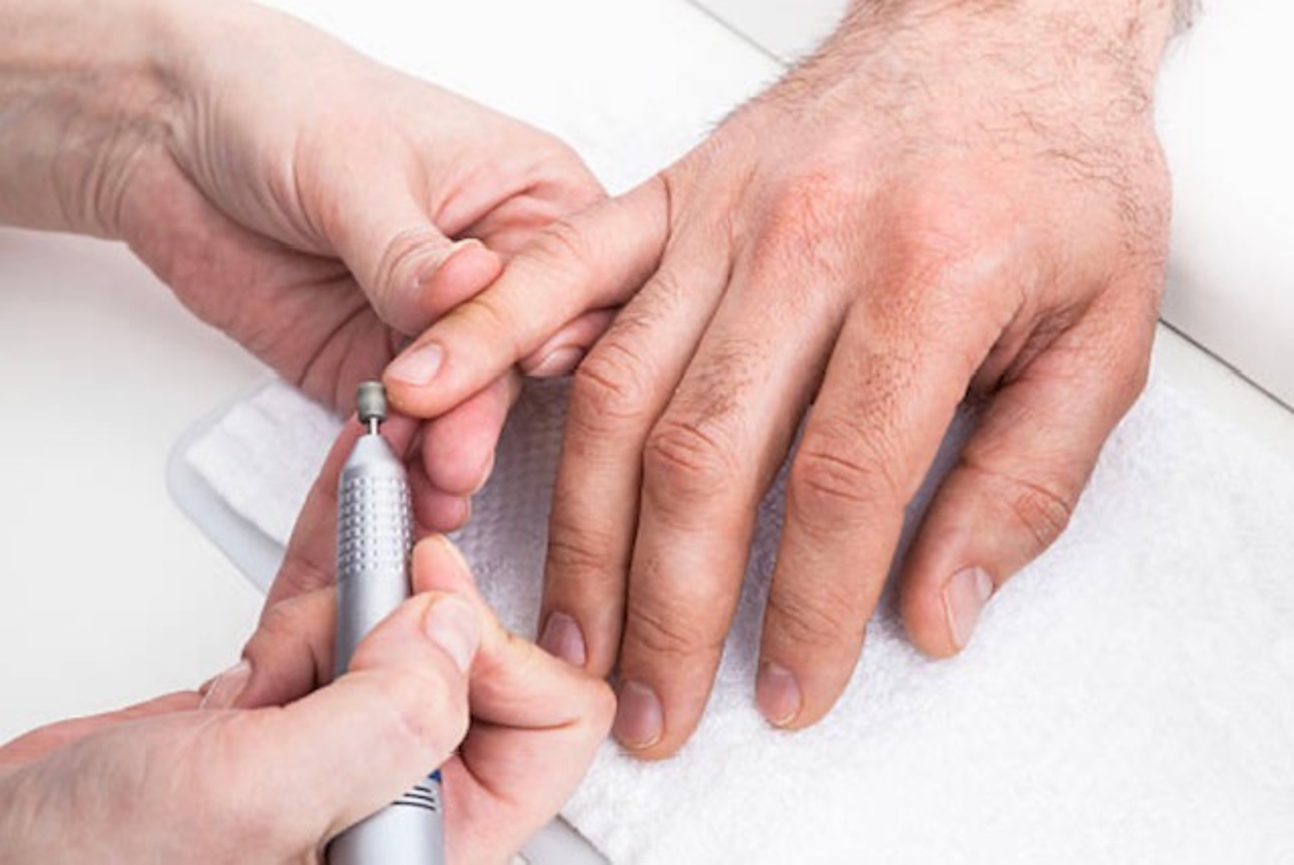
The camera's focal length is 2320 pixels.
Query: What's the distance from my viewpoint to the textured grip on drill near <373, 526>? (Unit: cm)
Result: 46.8 centimetres or so.
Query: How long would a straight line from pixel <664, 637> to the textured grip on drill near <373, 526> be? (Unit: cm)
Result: About 8.1 centimetres apart.
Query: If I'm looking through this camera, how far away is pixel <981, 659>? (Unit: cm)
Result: About 52.8 centimetres from the camera.
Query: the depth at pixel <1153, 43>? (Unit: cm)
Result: Approximately 60.8 centimetres.
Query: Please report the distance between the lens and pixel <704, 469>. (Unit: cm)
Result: It's about 51.9 centimetres away.
